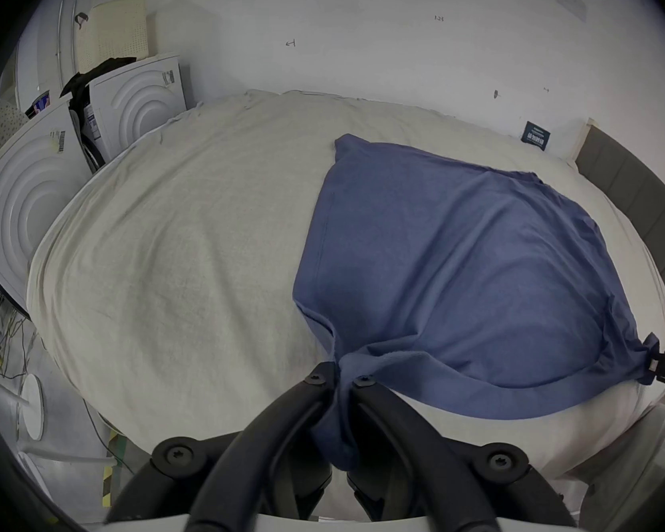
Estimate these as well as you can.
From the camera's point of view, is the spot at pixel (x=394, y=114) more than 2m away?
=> No.
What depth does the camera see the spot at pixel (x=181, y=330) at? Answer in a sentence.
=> The spot at pixel (x=181, y=330) has a depth from the camera of 0.201m.
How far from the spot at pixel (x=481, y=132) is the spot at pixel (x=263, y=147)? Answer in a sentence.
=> The real-world distance between the spot at pixel (x=263, y=147) and the spot at pixel (x=481, y=132) is approximately 0.728m.
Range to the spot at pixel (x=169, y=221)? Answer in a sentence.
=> The distance between the camera and the spot at pixel (x=169, y=221) comes out to 0.303m.
